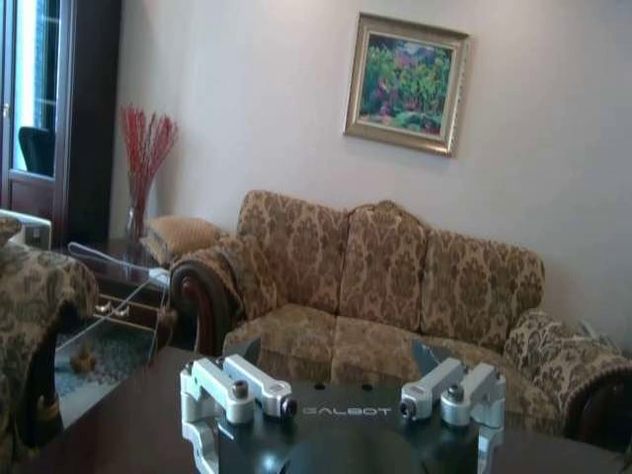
Query: Which sits closer to the camera, the table at <118, 431> or the surface at <63, 315>, in this frame?
Result: the table at <118, 431>
Query: Does the surface at <350, 86> appear closer to the camera than the surface at <249, 317> in this picture? Reply YES or NO.
Result: NO
Query: What's the 3D distance the table at <118, 431> to the surface at <63, 315>? No need to be exact.
Result: ~59cm
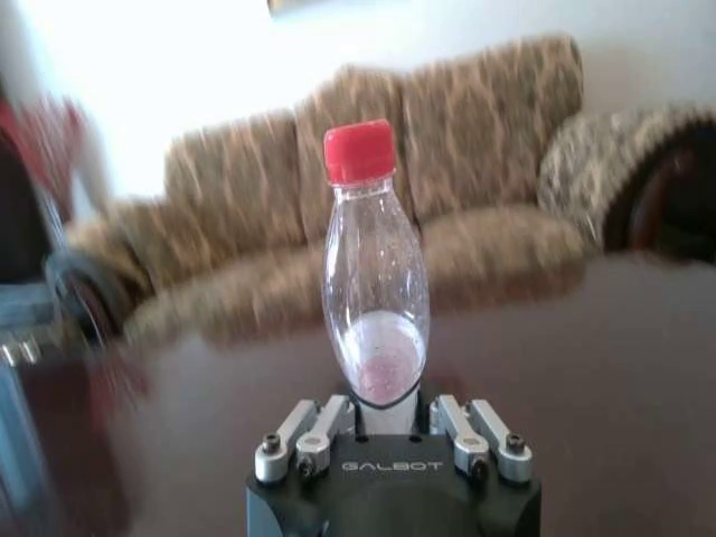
Query: Which sits closer to the camera, the surface at <109, 198> or the surface at <525, 56>, in this frame?
Result: the surface at <525, 56>
Query: Does the surface at <436, 112> appear closer to the camera than the surface at <213, 317> in this picture? Reply YES or NO.
Result: NO
Query: What's the 3D distance the surface at <436, 112> to the surface at <213, 317>? No need to be exact.
Result: ~112cm
